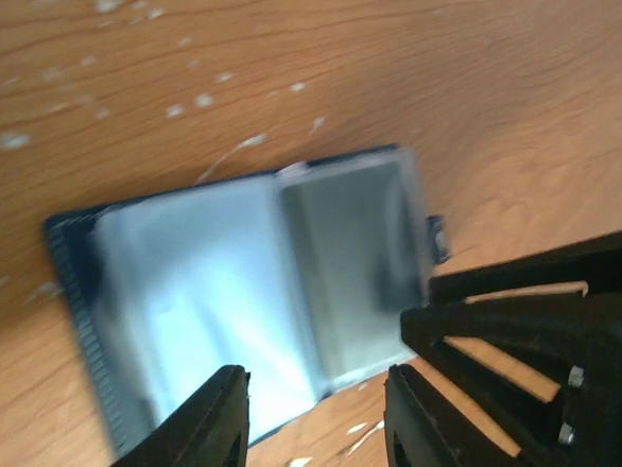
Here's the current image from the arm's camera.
Query: the depth at the spot at pixel (240,148) (centimetres)? Just the number.
Result: 16.8
Query: Which of the spot at pixel (539,58) and the spot at pixel (90,261) is at the front, depth-wise?
Result: spot at pixel (90,261)
Query: When you look at this picture and think about how far things are from the camera, which would you say is nearer, the spot at pixel (418,126) or the spot at pixel (86,214)?
Result: spot at pixel (86,214)
Query: Which has the larger distance to the camera, the spot at pixel (131,179) or the spot at pixel (580,35)?
Result: spot at pixel (580,35)
